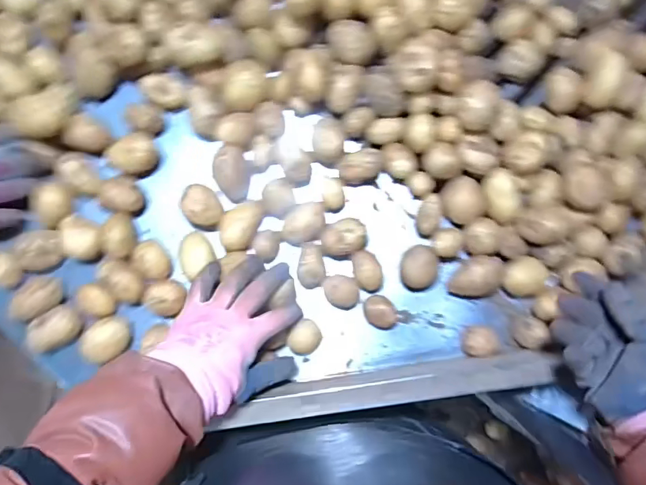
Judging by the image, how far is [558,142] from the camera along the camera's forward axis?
0.514 m

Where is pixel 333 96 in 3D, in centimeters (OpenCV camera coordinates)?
(1.2, -16.6, 51.2)

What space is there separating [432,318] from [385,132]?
22.2 centimetres

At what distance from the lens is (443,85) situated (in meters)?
0.492

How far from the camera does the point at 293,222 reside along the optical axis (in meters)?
0.508

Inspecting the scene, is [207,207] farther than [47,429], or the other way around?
[207,207]

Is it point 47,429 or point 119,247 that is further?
point 119,247

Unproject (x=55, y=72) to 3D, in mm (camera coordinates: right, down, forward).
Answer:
(-310, -197, 524)

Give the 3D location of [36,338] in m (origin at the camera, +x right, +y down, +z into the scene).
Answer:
(-0.306, 0.102, 0.491)

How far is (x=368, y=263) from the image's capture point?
529 millimetres

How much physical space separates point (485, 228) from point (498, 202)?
0.121 feet

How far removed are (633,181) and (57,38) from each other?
0.657 m

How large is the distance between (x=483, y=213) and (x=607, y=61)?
207mm

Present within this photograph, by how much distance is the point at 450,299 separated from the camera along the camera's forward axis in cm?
53.4

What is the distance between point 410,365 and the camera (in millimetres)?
527

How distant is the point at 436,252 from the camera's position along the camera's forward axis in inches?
19.76

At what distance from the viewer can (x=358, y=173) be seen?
0.503 metres

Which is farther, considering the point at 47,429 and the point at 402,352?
the point at 402,352

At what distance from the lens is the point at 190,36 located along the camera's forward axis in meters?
0.486

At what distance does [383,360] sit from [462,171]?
234 millimetres

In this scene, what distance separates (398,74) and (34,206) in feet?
1.405
